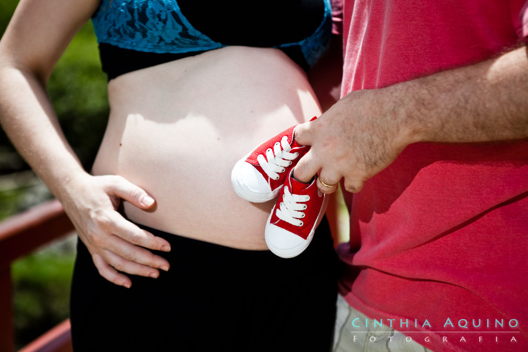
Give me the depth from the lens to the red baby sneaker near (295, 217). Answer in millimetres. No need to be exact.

~423 mm.

